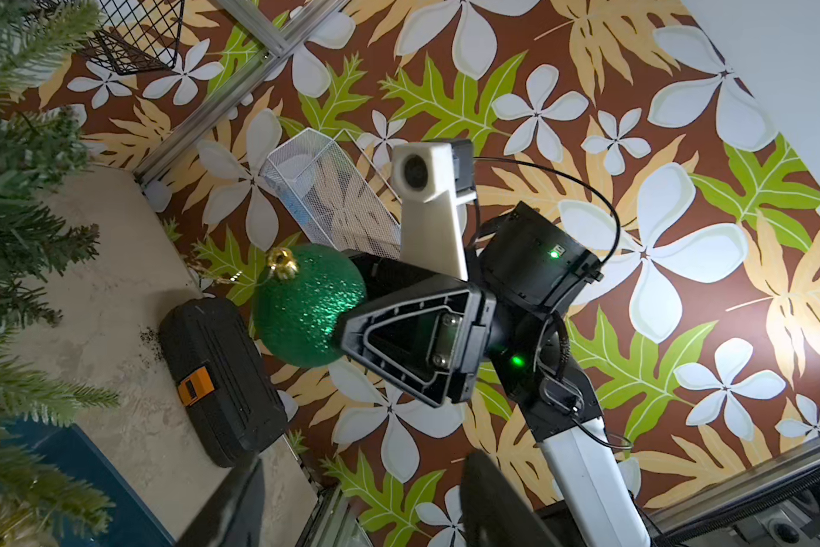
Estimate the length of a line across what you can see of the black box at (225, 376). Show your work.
Actual span ≈ 13.8 cm
Edge pixels: (180, 398), (261, 359)
Span in pixels = sqrt((261 - 180)^2 + (398 - 359)^2) = 90 px
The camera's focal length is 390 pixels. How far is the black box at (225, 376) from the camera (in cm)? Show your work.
Distance from the camera = focal length * actual span / span in pixels = 390 * 13.8 / 90 = 59.8 cm
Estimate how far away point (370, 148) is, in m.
0.743
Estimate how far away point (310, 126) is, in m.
0.772
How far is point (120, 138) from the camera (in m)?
0.722
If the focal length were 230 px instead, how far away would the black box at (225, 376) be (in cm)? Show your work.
Distance from the camera = focal length * actual span / span in pixels = 230 * 13.8 / 90 = 35.3 cm
